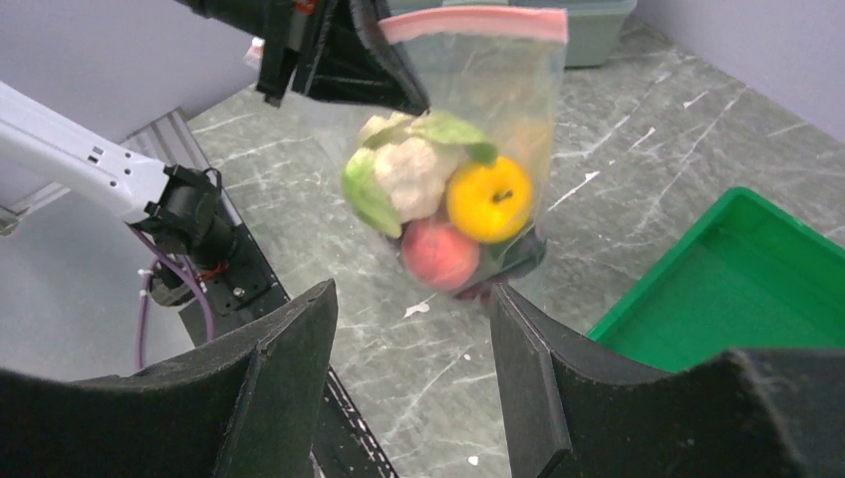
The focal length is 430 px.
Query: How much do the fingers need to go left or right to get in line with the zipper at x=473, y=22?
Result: Something like 2.8 centimeters right.
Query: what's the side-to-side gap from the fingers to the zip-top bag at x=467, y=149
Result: It's 3.4 centimeters right.
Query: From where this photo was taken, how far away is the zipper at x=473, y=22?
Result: Looks like 22.2 centimeters.
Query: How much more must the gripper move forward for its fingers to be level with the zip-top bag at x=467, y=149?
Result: I'd say 18.9 centimeters.
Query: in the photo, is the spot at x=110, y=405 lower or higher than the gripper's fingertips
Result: The spot at x=110, y=405 is lower in the photo.
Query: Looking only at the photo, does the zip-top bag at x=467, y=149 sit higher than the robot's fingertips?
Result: Yes.
